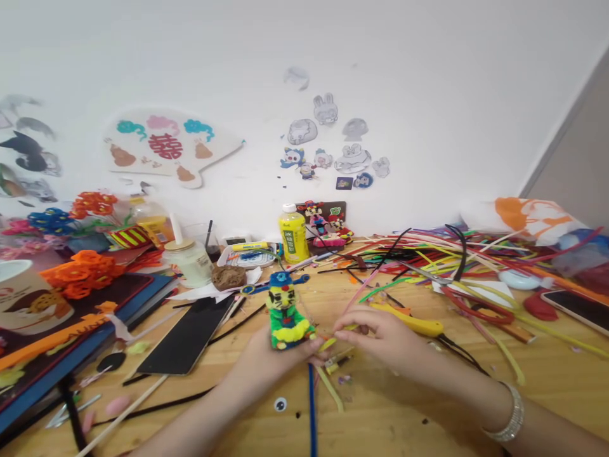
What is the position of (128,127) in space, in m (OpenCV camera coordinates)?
(-0.374, -0.288, 0.456)

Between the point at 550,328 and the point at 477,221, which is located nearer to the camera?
the point at 550,328

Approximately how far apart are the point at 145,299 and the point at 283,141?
535mm

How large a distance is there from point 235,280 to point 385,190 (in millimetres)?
487

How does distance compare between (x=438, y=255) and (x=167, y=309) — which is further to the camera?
(x=438, y=255)

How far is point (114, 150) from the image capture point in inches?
19.03

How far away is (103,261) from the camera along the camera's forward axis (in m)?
0.44

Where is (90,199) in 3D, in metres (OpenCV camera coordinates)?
(-0.503, -0.092, 0.511)

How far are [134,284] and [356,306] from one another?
483mm

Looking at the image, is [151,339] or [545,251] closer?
[151,339]

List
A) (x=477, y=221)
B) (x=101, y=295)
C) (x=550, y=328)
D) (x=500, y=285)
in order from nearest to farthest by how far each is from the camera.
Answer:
1. (x=550, y=328)
2. (x=500, y=285)
3. (x=101, y=295)
4. (x=477, y=221)

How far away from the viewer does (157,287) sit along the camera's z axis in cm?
46.0

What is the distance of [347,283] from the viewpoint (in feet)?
1.43

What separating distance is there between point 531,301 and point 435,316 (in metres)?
0.19

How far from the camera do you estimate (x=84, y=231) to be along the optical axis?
1.944 feet

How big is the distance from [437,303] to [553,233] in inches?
12.65

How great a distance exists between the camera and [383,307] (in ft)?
1.14

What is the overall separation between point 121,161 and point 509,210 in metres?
0.97

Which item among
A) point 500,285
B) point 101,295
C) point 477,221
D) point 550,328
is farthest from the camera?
point 477,221

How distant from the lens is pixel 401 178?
54.3 cm

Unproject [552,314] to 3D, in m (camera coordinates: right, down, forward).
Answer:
(0.422, 0.194, 0.320)

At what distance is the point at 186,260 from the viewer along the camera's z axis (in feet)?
1.43

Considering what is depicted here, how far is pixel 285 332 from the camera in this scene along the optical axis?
0.703ft
